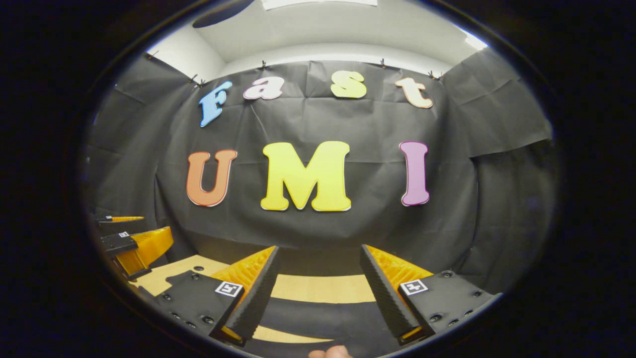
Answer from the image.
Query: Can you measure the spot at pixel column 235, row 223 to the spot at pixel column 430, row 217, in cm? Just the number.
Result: 88.9
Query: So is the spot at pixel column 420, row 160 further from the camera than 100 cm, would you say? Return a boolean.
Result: false
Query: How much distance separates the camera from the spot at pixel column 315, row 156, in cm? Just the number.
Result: 63.4
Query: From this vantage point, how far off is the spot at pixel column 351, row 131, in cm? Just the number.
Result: 66.5
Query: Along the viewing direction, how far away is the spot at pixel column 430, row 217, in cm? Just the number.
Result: 60.7
